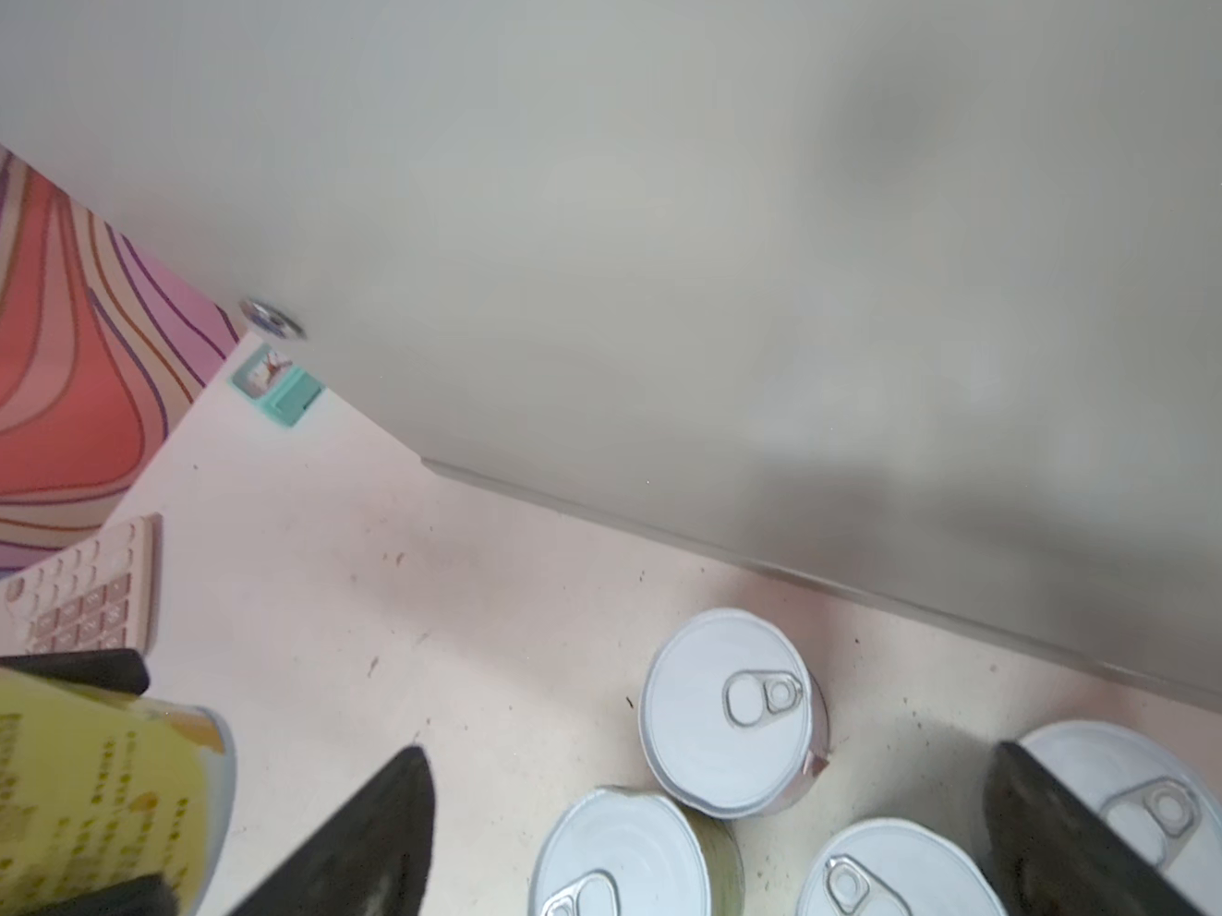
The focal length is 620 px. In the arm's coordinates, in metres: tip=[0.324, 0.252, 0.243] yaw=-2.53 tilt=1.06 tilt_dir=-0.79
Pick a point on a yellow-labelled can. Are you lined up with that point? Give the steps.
Yellow-labelled can: at (30, 794)
Going straight down, the gripper lands at: (831, 823)
Error right in the image ~ -0.145 m
Error up in the image ~ 0.001 m
Image right, in the arm's axes = (cos(yaw), sin(yaw)) = (cos(-2.53), sin(-2.53)) = (-0.819, -0.574)
Image up, in the arm's axes = (-sin(yaw), cos(yaw)) = (0.574, -0.819)
Move = error right * image right + error up * image up = -0.145 * (-0.819, -0.574) + 0.001 * (0.574, -0.819) = (0.119, 0.082) m
Target = tip + move = (0.324, 0.252) + (0.119, 0.082) = (0.443, 0.334) m
Length of the move = sqrt(0.119**2 + 0.082**2) = 0.145 m
Lined up (within 0.02 m)? 0.145 >= 0.02, so no
